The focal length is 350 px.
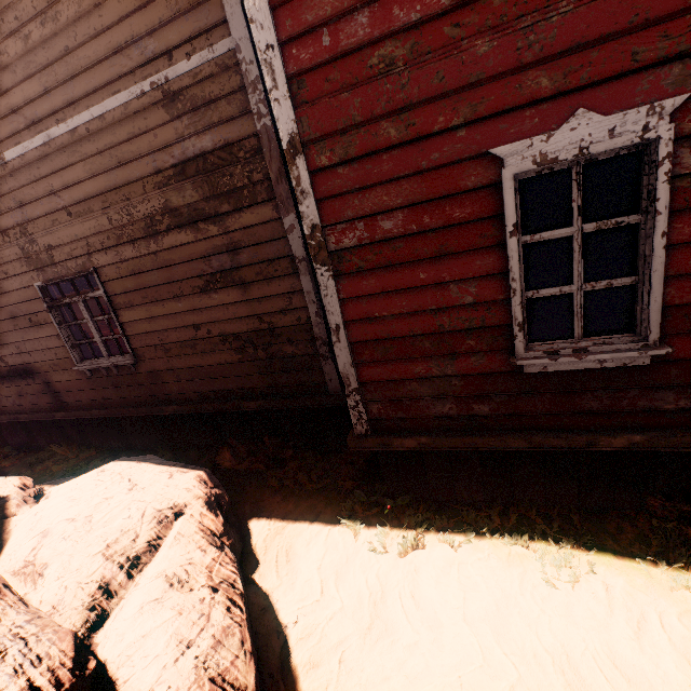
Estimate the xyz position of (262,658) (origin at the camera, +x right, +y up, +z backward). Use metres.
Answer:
(-0.67, -2.53, -2.80)

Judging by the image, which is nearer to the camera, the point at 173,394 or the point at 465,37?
the point at 465,37

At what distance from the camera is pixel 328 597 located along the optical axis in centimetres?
317

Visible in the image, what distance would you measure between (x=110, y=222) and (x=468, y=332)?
15.8 ft

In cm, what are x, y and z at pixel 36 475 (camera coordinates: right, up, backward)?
(-596, -251, -666)

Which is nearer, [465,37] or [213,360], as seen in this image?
[465,37]

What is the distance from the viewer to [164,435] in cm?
627

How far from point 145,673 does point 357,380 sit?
2.50 meters

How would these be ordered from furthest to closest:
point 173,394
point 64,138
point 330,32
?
1. point 173,394
2. point 64,138
3. point 330,32

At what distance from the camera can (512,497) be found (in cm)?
355

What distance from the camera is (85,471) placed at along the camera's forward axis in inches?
229

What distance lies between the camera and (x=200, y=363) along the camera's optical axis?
5184 mm

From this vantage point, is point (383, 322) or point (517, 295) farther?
point (383, 322)

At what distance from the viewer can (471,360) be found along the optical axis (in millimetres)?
3018

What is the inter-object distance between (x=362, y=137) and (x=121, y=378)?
552 cm

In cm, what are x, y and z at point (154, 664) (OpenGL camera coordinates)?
(-118, -198, -215)

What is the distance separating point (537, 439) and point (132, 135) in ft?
17.9

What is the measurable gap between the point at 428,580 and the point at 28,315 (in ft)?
24.0

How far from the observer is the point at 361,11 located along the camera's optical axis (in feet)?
7.64

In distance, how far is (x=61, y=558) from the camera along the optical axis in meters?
2.92

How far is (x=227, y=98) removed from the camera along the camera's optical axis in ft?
12.0

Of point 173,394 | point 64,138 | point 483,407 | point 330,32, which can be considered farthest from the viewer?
point 173,394

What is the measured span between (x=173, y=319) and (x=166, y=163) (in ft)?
6.67
